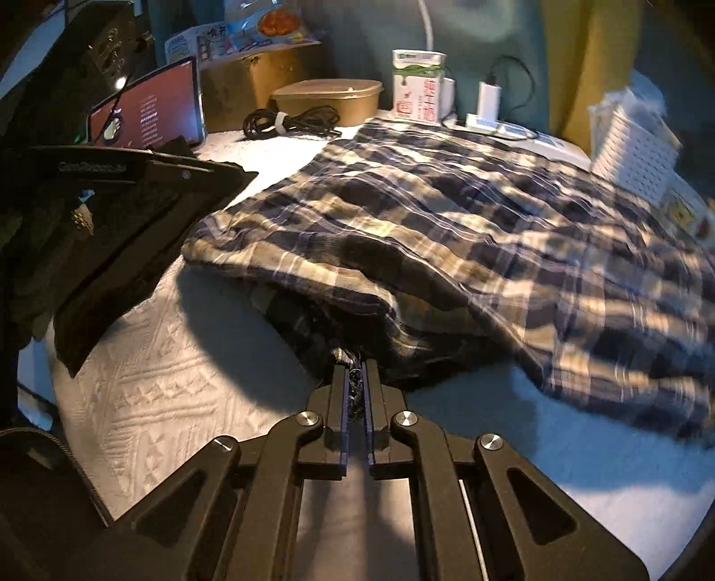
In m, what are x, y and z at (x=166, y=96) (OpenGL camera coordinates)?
(-0.290, 0.305, -0.267)

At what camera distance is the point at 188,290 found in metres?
0.171

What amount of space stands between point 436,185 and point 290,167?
16.3 centimetres

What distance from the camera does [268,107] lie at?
359 millimetres

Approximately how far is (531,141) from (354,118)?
245mm

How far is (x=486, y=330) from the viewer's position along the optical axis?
0.105 meters

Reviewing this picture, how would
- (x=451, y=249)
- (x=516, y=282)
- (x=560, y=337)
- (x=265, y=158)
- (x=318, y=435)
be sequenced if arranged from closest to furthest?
(x=318, y=435)
(x=560, y=337)
(x=516, y=282)
(x=451, y=249)
(x=265, y=158)

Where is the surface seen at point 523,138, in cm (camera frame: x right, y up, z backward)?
(21.9, 20.0, -26.4)

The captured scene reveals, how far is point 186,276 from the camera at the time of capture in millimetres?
179

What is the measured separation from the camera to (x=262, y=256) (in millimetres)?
125

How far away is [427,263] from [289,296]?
0.209ft

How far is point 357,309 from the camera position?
0.111m

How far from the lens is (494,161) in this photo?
21.9 centimetres

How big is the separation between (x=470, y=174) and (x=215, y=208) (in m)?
0.222

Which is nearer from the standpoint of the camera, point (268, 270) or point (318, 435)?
point (318, 435)

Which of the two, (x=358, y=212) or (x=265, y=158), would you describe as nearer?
(x=358, y=212)

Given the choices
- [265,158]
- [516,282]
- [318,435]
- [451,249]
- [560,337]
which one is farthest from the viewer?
[265,158]

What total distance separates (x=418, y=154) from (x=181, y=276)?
234mm

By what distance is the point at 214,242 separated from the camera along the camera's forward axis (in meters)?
0.149

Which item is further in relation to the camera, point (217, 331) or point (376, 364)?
point (217, 331)

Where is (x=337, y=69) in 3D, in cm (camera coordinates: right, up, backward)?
(-3.0, 41.8, -39.0)

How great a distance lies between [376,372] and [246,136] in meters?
0.393

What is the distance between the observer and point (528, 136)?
10.49 inches
